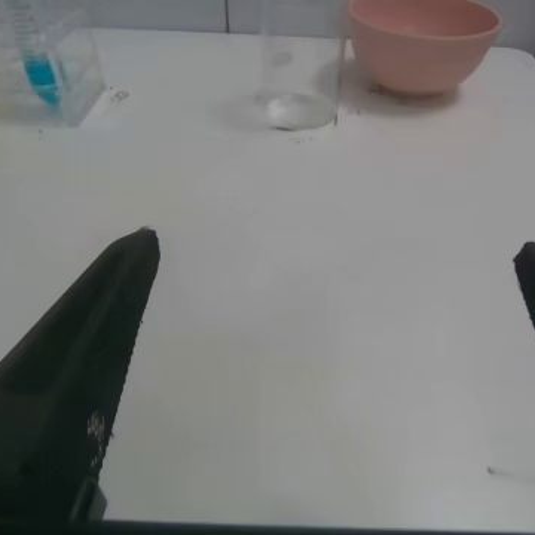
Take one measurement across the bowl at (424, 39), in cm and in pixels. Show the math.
Actual span ≈ 12.4 cm
Opposite edges: (354, 47), (488, 47)
Apparent span = 488 − 354 = 134 px
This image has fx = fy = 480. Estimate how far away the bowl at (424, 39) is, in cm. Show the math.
Depth = focal length × actual span ÷ apparent span = 480 × 12.4 ÷ 134 = 44.4 cm
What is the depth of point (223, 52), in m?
0.572
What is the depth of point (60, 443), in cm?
7.3
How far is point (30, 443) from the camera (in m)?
0.066
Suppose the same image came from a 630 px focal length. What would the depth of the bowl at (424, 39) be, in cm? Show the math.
Depth = focal length × actual span ÷ apparent span = 630 × 12.4 ÷ 134 = 58.3 cm
